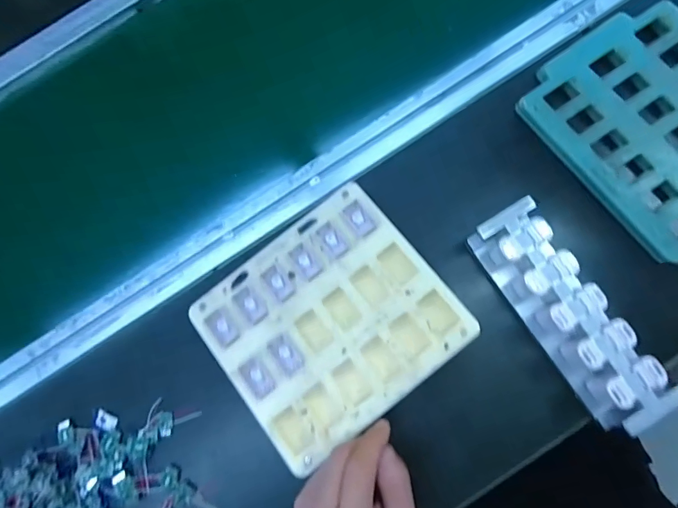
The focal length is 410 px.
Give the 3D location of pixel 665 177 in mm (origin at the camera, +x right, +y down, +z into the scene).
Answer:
(292, -68, 365)

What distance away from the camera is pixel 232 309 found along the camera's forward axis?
0.373 metres

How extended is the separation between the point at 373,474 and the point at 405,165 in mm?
293

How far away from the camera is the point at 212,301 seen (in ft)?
1.236

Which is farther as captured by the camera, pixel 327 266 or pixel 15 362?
pixel 15 362

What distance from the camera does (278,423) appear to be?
349 mm

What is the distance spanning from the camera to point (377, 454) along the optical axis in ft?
0.964

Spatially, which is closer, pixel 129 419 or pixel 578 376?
pixel 578 376

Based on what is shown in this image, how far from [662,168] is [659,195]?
0.080 feet

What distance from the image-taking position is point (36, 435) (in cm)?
39.0

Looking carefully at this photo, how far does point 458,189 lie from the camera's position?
43.8cm

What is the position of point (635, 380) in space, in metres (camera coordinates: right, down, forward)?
(0.223, 0.095, 0.306)

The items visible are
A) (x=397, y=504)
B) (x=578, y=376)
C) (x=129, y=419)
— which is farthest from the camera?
(x=129, y=419)

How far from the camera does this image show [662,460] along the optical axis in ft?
3.223

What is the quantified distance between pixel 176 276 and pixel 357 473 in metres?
0.254

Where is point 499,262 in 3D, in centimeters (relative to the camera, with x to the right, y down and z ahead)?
(14.5, 0.7, 36.9)

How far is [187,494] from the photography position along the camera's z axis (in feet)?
1.197

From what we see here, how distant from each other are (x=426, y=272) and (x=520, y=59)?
251 mm

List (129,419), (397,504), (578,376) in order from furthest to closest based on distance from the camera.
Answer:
(129,419)
(578,376)
(397,504)

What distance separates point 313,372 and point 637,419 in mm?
248

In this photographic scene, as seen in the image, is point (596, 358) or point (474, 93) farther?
point (474, 93)

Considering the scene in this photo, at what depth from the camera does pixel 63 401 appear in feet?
1.286

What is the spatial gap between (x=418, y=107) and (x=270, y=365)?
29.4 cm
